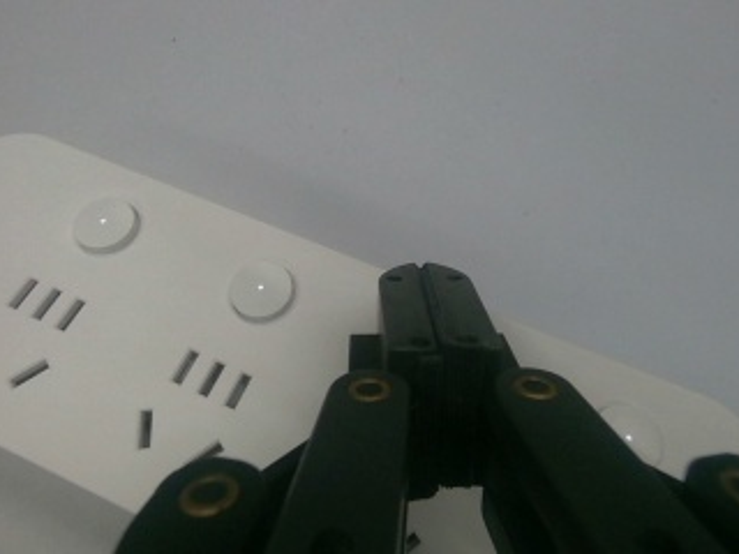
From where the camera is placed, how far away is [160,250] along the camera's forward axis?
0.116 m

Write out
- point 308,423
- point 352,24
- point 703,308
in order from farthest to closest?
point 352,24
point 703,308
point 308,423

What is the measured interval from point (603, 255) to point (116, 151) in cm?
16.2

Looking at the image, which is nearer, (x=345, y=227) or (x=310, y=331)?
(x=310, y=331)

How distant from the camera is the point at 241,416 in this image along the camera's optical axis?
100 mm

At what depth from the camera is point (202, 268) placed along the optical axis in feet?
0.374

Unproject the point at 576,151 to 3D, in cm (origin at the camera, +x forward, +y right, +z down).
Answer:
(17.5, 7.2, -4.4)

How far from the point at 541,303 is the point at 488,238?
26mm

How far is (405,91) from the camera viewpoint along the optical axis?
0.600ft

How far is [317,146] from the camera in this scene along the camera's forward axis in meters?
0.170

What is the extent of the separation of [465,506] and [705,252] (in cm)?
13.1

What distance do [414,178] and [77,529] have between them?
13.4cm

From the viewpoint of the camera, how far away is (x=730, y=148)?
0.179 meters

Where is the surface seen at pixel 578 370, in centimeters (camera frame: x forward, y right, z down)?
(10.8, 4.5, 2.0)

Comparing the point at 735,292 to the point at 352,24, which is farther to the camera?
the point at 352,24

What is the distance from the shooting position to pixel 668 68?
195 millimetres

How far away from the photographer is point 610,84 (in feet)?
0.622

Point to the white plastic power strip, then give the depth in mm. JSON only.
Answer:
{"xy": [107, 347], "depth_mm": 105}
